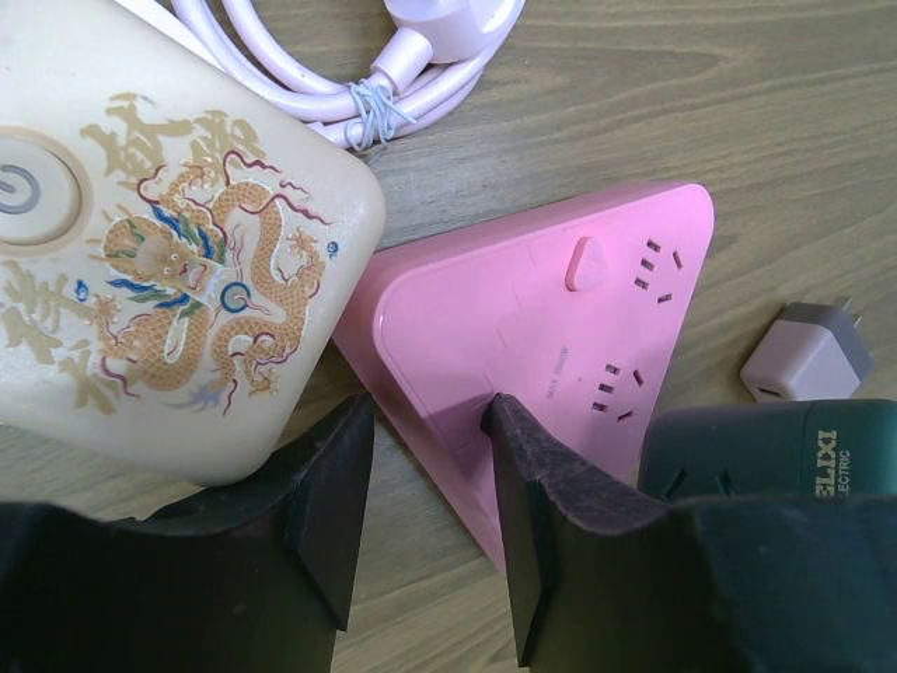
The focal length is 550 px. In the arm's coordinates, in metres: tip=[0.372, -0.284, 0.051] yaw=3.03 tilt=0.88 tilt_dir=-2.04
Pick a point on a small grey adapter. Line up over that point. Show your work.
Small grey adapter: at (806, 354)
Going straight down, the gripper lands at: (430, 404)
Error right in the picture ≈ 0.171 m
Error up in the picture ≈ 0.005 m
Picture right, in the arm's axes = (cos(yaw), sin(yaw)) = (cos(3.03), sin(3.03)) = (-0.994, 0.111)
Picture up, in the arm's axes = (-sin(yaw), cos(yaw)) = (-0.111, -0.994)
Move = error right × picture right + error up × picture up = 0.171 × (-0.994, 0.111) + 0.005 × (-0.111, -0.994) = (-0.171, 0.014) m
Goal = tip + move = (0.372, -0.284) + (-0.171, 0.014) = (0.201, -0.270) m
Distance to move = √((-0.171)² + 0.014²) = 0.172 m
Lined up to begin with (within 0.02 m)? 0.172 ≥ 0.02, so no
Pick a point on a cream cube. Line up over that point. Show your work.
Cream cube: at (154, 253)
Going straight down, the gripper lands at: (430, 404)
Error right in the picture ≈ -0.060 m
Error up in the picture ≈ 0.035 m
Picture right, in the arm's axes = (cos(yaw), sin(yaw)) = (cos(3.03), sin(3.03)) = (-0.994, 0.111)
Picture up, in the arm's axes = (-sin(yaw), cos(yaw)) = (-0.111, -0.994)
Move = error right × picture right + error up × picture up = -0.060 × (-0.994, 0.111) + 0.035 × (-0.111, -0.994) = (0.056, -0.041) m
Goal = tip + move = (0.372, -0.284) + (0.056, -0.041) = (0.428, -0.325) m
Distance to move = √(0.056² + (-0.041)²) = 0.069 m
Lined up to begin with (within 0.02 m)? 0.069 ≥ 0.02, so no
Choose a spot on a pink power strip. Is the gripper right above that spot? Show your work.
Pink power strip: at (559, 323)
Going straight down, the gripper lands at: (430, 404)
Error right in the picture ≈ 0.038 m
Error up in the picture ≈ 0.021 m
Picture right, in the arm's axes = (cos(yaw), sin(yaw)) = (cos(3.03), sin(3.03)) = (-0.994, 0.111)
Picture up, in the arm's axes = (-sin(yaw), cos(yaw)) = (-0.111, -0.994)
Move = error right × picture right + error up × picture up = 0.038 × (-0.994, 0.111) + 0.021 × (-0.111, -0.994) = (-0.040, -0.017) m
Goal = tip + move = (0.372, -0.284) + (-0.040, -0.017) = (0.332, -0.301) m
Distance to move = √((-0.040)² + (-0.017)²) = 0.043 m
Lined up (within 0.02 m)? 0.043 ≥ 0.02, so no
